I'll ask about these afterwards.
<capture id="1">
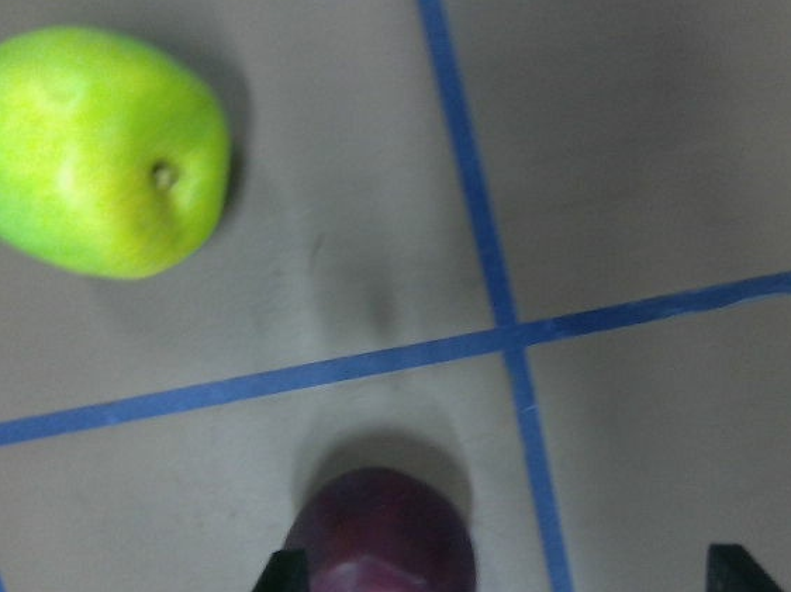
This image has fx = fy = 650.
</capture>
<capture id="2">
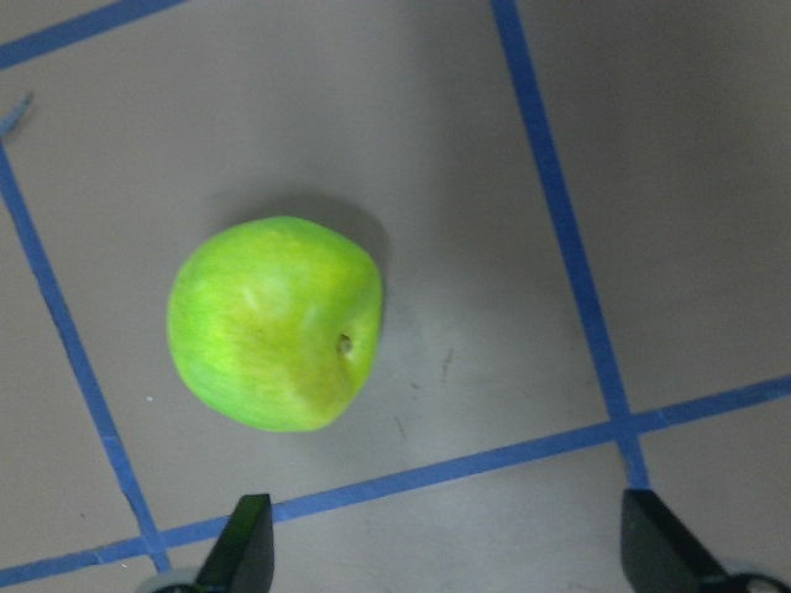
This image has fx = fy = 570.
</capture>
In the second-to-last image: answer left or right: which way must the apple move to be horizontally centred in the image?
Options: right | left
right
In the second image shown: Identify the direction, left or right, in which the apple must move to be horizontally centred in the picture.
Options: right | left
right
